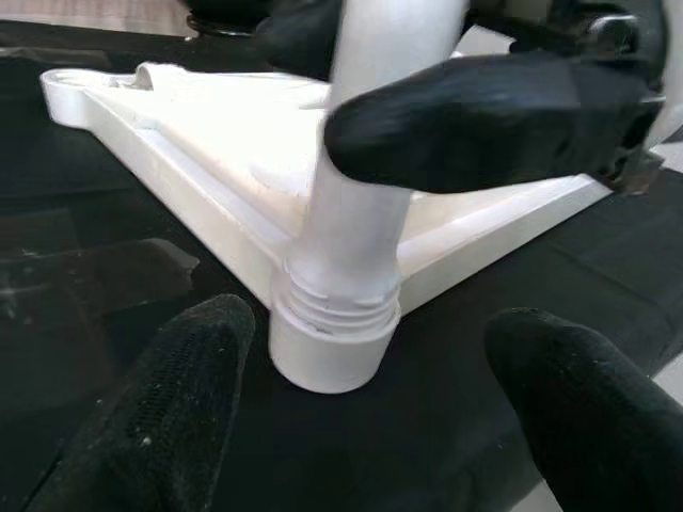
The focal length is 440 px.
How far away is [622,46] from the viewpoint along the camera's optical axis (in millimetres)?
90

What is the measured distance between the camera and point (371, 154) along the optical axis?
0.067 m

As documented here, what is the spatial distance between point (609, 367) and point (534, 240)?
26.9 cm

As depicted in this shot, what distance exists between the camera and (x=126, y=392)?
0.205 ft

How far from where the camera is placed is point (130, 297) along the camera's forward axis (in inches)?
7.69

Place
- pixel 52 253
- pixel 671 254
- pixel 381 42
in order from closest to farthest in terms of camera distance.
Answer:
pixel 381 42, pixel 52 253, pixel 671 254

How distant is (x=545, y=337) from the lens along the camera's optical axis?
3.19 inches

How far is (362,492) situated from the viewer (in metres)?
0.141

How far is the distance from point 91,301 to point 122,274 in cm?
2.1

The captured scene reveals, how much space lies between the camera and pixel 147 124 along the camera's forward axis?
296 mm

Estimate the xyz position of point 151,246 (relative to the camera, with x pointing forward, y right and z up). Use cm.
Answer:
(22.7, -10.3, 0.7)

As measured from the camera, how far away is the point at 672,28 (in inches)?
3.54

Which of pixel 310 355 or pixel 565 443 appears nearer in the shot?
pixel 565 443

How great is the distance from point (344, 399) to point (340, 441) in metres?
0.018

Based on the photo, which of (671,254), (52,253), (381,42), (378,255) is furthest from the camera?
(671,254)

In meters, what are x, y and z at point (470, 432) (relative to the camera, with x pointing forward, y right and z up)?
(0.169, 0.050, -0.069)

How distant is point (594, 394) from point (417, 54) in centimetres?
8.6

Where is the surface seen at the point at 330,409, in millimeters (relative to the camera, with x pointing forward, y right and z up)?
(164, -5, -58)

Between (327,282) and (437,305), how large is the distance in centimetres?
10.3

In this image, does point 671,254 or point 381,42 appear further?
point 671,254

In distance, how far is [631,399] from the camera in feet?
0.208

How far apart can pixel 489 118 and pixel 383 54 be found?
5.3 centimetres

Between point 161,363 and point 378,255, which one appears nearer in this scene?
point 161,363
